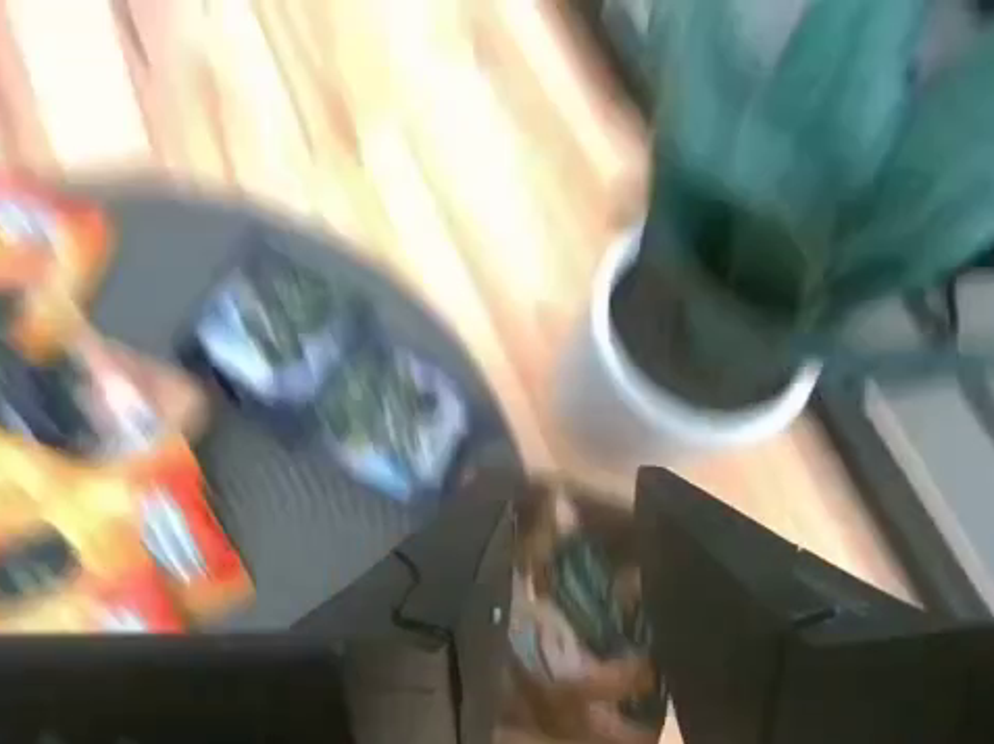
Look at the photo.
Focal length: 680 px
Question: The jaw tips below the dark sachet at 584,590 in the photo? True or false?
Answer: False.

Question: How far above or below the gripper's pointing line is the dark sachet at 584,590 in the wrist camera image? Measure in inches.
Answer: Down by 3 inches.

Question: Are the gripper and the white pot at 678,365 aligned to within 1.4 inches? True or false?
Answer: False.

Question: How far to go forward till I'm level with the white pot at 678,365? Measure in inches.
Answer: 6 inches.

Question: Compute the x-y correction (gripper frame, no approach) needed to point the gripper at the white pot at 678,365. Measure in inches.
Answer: Right by 2 inches / down by 1 inch.

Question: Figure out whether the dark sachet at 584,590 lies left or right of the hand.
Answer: Right.

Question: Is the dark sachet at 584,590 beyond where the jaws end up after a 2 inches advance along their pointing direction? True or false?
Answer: True.

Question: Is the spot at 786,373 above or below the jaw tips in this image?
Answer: The spot at 786,373 appears above the jaw tips in the image.

